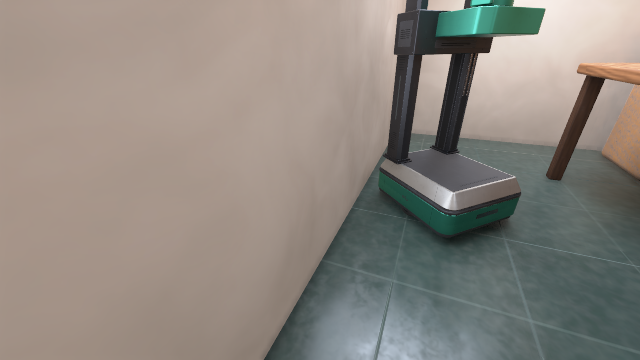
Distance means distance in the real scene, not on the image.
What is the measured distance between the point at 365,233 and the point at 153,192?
1.059m

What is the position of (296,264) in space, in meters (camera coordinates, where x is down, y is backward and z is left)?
(0.285, -0.883, 0.079)

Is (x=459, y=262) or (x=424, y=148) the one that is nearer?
(x=459, y=262)

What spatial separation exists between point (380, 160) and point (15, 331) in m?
2.054

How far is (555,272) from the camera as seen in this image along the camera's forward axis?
1.049 meters

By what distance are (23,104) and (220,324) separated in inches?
19.39

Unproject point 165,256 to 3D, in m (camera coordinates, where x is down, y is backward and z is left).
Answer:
(0.117, -0.400, 0.236)

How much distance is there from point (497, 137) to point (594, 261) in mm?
1684

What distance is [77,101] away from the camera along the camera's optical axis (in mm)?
271

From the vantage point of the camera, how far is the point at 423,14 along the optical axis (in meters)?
1.091

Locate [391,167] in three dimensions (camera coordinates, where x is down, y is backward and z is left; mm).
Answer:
(-70, -1474, -402)

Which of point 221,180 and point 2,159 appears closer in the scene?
point 2,159

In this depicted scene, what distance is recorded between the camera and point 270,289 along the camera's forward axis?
2.418 ft

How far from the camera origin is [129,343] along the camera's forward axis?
36.8cm

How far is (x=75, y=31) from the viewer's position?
0.855 feet

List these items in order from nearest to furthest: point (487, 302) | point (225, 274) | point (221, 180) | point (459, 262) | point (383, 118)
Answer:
point (221, 180)
point (225, 274)
point (487, 302)
point (459, 262)
point (383, 118)

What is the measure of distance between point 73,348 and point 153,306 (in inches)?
3.82

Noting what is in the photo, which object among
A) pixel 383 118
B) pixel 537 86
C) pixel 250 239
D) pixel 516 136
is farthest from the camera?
pixel 516 136

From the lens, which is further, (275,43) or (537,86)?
(537,86)

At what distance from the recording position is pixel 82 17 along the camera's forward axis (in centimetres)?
26.4

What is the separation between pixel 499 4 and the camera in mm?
977

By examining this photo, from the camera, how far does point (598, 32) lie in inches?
77.40

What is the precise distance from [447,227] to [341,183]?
1.668 ft
